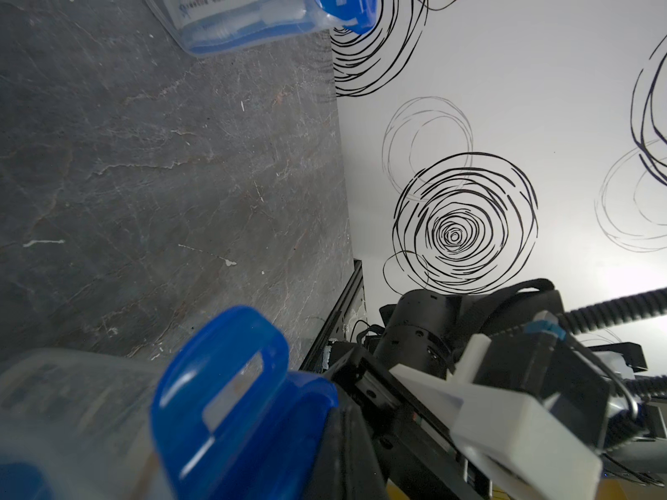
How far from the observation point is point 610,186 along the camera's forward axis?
1.741 feet

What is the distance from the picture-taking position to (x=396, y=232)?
68.5 centimetres

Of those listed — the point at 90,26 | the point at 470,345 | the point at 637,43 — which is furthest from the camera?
the point at 637,43

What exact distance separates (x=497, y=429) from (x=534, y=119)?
0.63 meters

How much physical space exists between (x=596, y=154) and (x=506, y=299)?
54.7 cm

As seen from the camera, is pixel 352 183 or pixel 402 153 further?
pixel 352 183

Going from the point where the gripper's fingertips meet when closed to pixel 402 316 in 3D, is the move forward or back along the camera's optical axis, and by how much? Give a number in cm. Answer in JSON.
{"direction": "forward", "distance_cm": 12.2}

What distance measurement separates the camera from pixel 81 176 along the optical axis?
0.16m

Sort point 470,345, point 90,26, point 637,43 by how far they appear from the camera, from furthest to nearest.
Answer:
point 637,43, point 90,26, point 470,345

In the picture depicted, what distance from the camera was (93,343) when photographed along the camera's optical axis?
0.16m

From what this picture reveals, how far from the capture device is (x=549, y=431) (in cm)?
7.9

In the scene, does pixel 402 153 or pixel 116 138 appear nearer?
pixel 116 138

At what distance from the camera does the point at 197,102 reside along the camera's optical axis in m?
0.23

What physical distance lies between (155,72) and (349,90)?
1.610 ft

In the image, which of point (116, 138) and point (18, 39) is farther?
point (116, 138)

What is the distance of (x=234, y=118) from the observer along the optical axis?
27.8 cm

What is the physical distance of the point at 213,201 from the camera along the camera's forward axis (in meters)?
0.25

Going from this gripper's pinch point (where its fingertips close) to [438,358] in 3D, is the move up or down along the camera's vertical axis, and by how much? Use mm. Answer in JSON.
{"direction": "down", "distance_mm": 19}

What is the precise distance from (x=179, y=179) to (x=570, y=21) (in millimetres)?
672

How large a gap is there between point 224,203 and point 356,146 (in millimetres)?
451

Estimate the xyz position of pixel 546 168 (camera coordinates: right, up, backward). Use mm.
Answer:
(429, 154, -552)

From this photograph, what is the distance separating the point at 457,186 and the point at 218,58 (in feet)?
1.70

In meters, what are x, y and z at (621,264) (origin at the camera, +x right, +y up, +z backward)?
(0.604, -0.028, -0.567)

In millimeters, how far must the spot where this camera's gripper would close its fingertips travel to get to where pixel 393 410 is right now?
68

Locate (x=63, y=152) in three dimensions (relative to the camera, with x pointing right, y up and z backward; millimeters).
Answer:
(-141, 48, -150)

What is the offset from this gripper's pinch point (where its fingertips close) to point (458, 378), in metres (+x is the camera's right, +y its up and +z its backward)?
(0.048, 0.003, -0.017)

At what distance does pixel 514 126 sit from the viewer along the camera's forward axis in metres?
0.55
